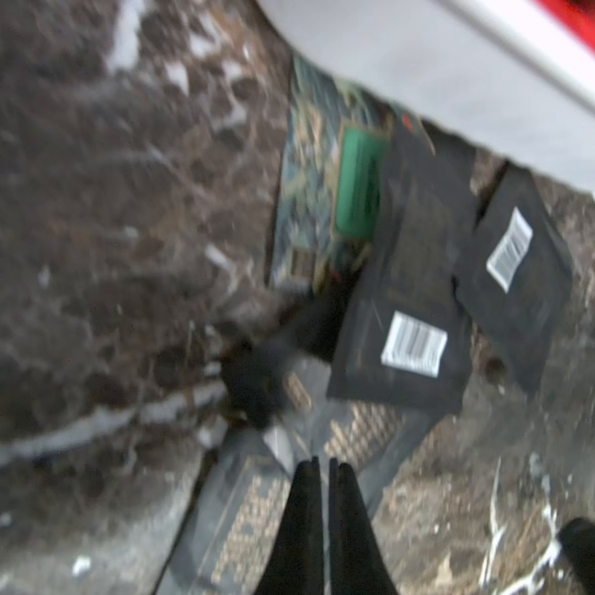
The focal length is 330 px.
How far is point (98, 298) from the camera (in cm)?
9.1
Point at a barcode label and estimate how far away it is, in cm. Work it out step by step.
Position in the image: (417, 341)
Opposite edges: (408, 370), (422, 322)
Apparent size = √((422 − 408)² + (370 − 322)²) = 50 px
Real size ≈ 1.7 cm
Depth = focal length × real size ÷ apparent size = 330 × 1.7 ÷ 50 = 11.2 cm
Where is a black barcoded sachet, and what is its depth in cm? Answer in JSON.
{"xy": [516, 263], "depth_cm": 15.8}
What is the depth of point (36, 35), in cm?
8.0
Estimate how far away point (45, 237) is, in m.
0.085
